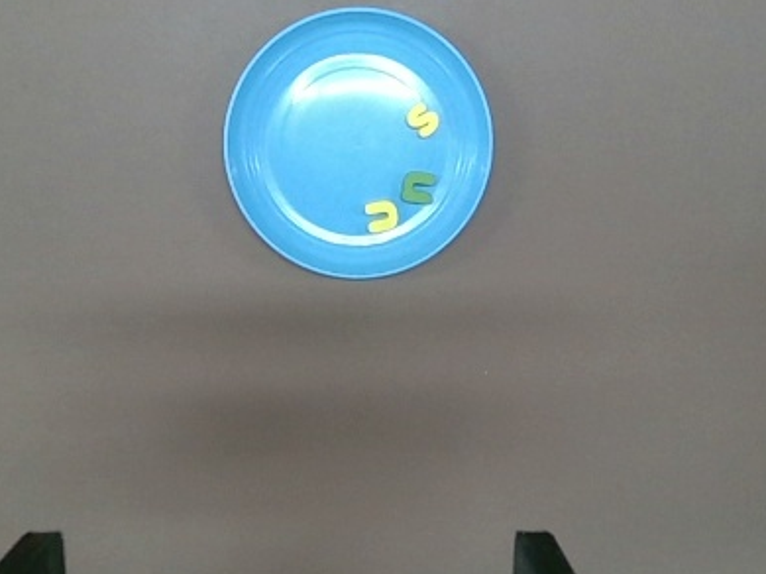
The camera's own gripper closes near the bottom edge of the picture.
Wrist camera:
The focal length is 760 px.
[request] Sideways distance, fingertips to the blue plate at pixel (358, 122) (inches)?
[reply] right: 0.9 inches
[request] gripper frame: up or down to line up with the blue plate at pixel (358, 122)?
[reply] up
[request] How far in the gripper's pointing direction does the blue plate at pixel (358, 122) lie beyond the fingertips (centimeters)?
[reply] approximately 42.2 centimeters
